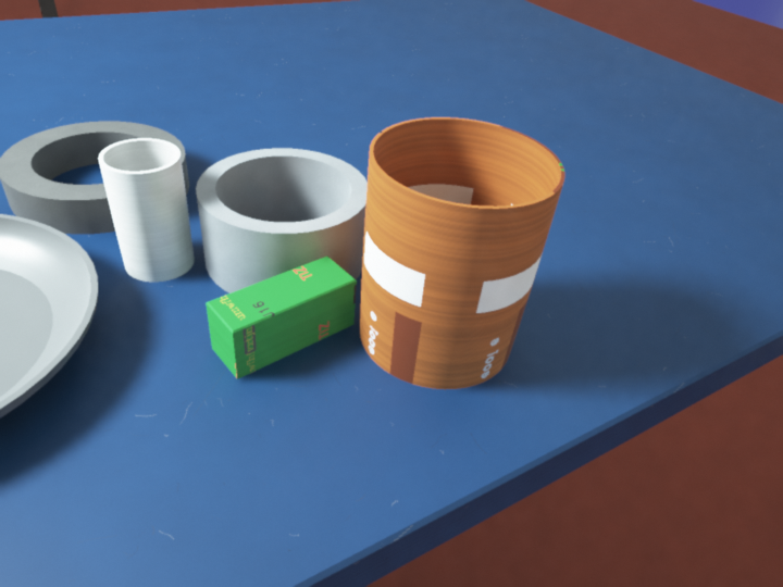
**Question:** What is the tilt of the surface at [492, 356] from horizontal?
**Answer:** 88 deg.

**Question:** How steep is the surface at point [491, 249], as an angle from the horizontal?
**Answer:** 90 deg.

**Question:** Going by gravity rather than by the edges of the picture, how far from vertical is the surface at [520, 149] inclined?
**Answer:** 0 deg.

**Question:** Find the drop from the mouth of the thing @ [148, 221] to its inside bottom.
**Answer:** 6.6cm.

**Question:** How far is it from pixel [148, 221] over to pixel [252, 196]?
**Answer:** 7.8cm.

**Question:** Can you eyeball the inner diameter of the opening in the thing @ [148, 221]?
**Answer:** 3.6cm.

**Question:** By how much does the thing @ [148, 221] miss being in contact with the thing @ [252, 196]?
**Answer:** 0.6cm.

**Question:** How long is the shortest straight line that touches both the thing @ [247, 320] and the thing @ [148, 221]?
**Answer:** 6.4cm.

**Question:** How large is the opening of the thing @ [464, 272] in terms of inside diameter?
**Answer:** 8.2cm.

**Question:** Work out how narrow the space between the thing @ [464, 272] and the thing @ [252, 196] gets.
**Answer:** 1.8cm.

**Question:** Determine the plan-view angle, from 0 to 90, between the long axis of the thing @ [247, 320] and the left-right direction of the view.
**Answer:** 40 deg.

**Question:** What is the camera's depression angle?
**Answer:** 39 deg.

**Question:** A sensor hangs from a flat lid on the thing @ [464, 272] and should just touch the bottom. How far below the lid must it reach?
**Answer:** 9.9cm.

